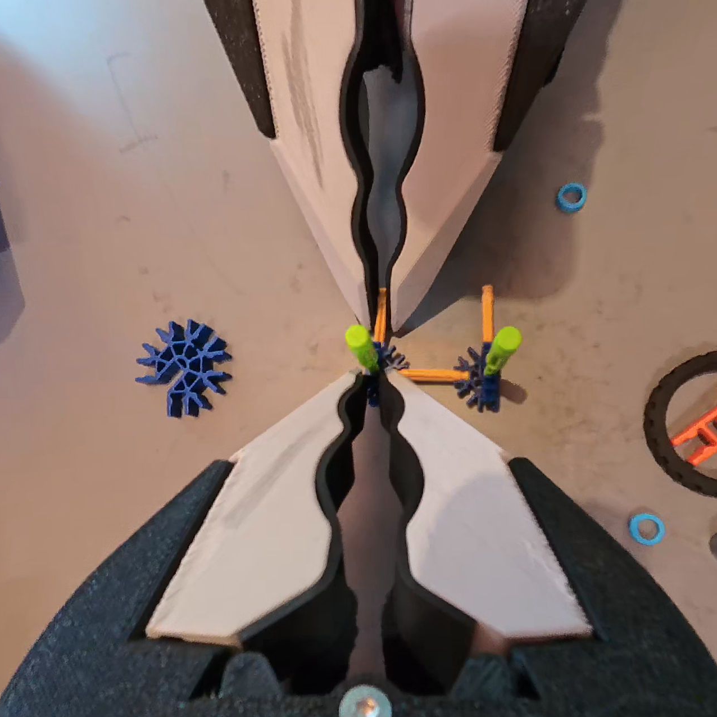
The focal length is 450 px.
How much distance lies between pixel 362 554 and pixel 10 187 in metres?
0.23

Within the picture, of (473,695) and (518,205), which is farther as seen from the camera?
(518,205)

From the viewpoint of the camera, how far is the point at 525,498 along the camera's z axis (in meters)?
0.08

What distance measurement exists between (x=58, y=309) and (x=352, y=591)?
17.1cm

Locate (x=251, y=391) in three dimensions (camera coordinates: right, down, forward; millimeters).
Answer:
(-40, 14, 174)

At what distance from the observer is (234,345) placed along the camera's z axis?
0.18 meters

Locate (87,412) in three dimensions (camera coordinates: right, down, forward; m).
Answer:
(-0.110, 0.024, 0.188)

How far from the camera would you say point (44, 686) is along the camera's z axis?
2.09 inches

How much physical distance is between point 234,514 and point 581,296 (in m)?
0.13

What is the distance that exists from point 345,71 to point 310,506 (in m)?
0.10

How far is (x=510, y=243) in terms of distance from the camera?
16.7cm

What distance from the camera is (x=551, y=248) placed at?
0.16m

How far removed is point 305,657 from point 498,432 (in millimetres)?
102

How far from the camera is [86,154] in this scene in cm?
22.3

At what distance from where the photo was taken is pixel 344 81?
12.3 centimetres

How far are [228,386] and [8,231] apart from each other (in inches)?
5.32

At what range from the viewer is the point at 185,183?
0.678ft

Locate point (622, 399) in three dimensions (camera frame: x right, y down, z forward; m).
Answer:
(0.086, 0.014, 0.144)

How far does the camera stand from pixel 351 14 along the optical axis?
116 mm
